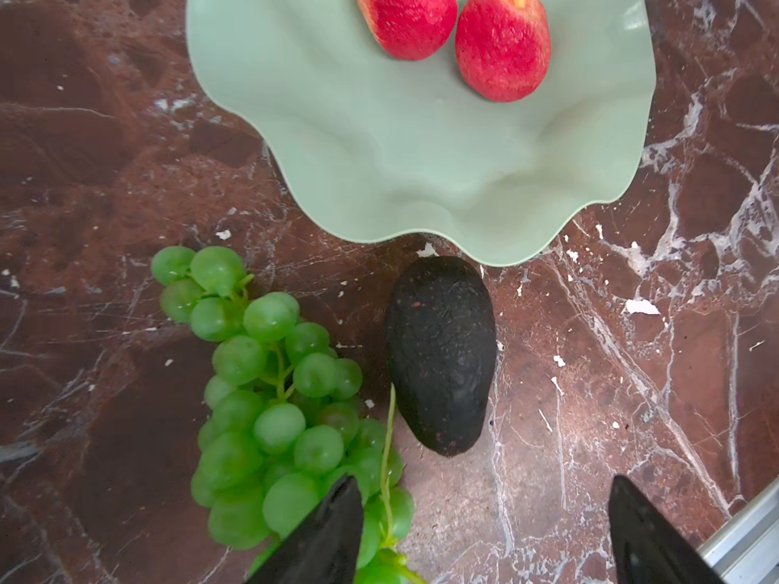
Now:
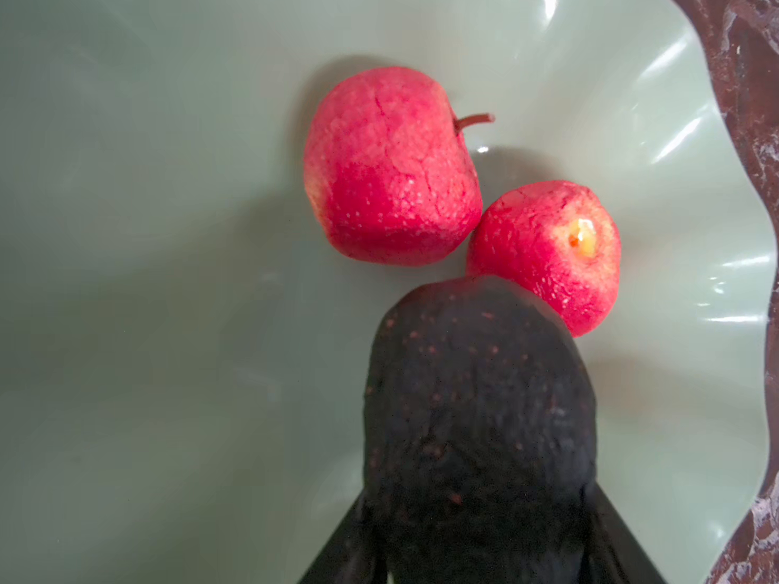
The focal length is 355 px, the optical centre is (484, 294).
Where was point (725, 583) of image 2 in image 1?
[700, 292]
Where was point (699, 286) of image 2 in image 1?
[605, 33]
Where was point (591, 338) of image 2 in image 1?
[550, 105]
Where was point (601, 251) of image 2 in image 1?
[528, 4]
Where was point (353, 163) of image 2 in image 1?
out of view
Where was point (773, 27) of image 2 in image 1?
out of view
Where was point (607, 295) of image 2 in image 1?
[537, 30]
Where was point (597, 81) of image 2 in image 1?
out of view
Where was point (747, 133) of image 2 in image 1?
out of view
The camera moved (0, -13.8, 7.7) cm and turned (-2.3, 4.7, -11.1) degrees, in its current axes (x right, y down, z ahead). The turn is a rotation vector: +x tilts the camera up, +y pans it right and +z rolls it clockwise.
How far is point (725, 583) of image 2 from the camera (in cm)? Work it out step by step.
Match in image 1: (700, 292)
Lens distortion: small, but non-square pixels can throw off triangulation
Depth ~ 20.4 cm
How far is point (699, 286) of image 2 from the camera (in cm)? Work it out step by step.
Match in image 1: (605, 33)
Lens distortion: small, but non-square pixels can throw off triangulation
Depth ~ 13.8 cm
